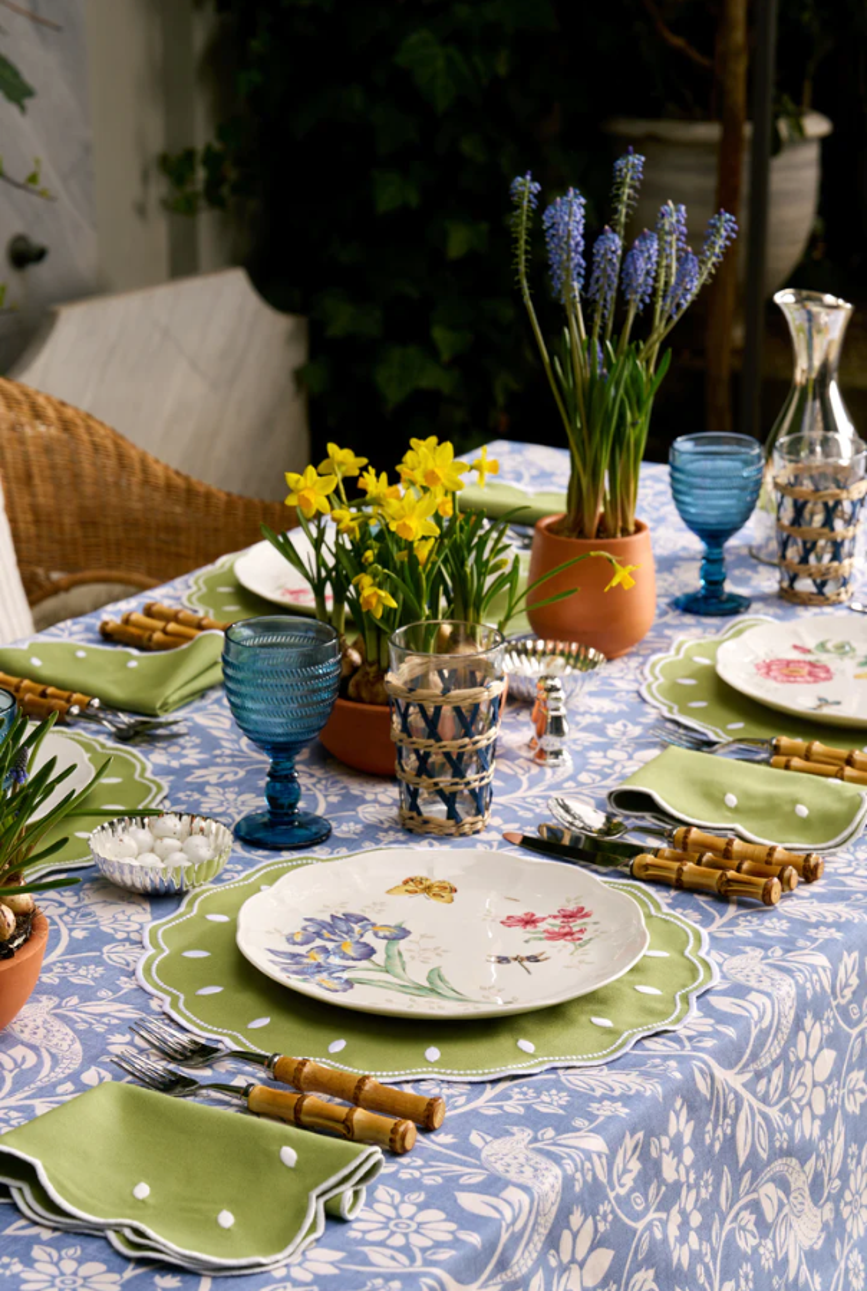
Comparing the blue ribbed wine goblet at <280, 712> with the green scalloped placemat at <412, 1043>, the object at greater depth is the blue ribbed wine goblet.
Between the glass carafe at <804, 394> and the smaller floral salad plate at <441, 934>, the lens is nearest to the smaller floral salad plate.
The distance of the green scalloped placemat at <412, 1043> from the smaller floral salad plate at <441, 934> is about 0.13 m.
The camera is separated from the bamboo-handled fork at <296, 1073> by 1.35 m.
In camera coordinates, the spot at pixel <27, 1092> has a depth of 1.36 m.
